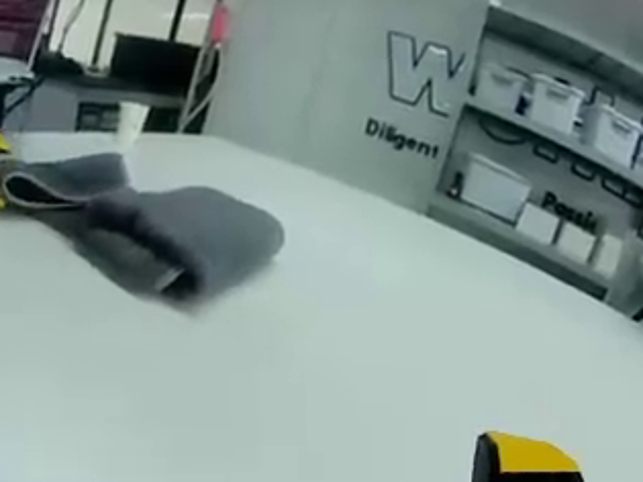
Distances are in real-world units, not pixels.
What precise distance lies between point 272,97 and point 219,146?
5.782 feet

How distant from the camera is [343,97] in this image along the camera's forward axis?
2.795m

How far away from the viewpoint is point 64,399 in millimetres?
206

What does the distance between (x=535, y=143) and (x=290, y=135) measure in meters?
1.656

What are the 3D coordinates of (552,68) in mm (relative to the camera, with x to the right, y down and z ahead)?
(1524, -1041, 2301)

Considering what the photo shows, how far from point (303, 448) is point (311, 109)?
279.4 cm

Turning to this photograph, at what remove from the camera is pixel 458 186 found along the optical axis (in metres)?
2.405

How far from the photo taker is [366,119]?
9.182 feet

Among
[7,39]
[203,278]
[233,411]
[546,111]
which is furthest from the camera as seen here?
[546,111]

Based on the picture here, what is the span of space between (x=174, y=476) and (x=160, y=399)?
0.061 metres

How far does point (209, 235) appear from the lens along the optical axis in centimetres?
38.4

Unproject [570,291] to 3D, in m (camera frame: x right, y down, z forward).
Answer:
(0.696, 0.132, 1.041)

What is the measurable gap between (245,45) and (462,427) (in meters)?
2.940

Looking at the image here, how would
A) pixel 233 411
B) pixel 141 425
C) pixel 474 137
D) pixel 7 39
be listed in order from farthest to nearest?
pixel 474 137
pixel 7 39
pixel 233 411
pixel 141 425

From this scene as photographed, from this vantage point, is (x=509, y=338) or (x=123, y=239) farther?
(x=509, y=338)

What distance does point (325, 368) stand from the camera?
0.346m

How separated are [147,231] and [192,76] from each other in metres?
2.977

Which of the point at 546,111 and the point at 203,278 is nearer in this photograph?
the point at 203,278

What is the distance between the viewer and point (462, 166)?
2.420 metres

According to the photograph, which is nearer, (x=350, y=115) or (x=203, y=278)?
(x=203, y=278)

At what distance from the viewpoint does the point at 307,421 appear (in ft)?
0.910

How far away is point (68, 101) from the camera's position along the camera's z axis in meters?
1.986

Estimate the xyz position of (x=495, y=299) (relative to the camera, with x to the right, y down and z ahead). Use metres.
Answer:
(0.309, 0.099, 0.712)
